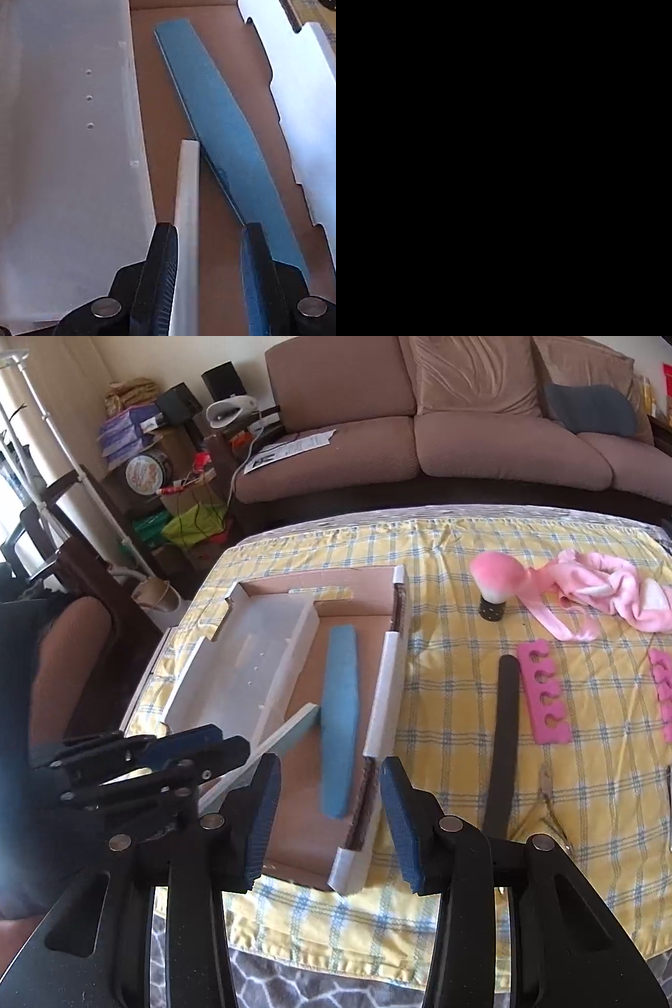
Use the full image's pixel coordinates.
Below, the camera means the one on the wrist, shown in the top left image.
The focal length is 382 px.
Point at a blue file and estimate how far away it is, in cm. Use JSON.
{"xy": [229, 138], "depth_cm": 20.4}
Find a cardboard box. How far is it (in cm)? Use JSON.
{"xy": [309, 88], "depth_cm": 18.9}
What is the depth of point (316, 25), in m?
0.18
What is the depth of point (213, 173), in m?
0.20
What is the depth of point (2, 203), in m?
0.14
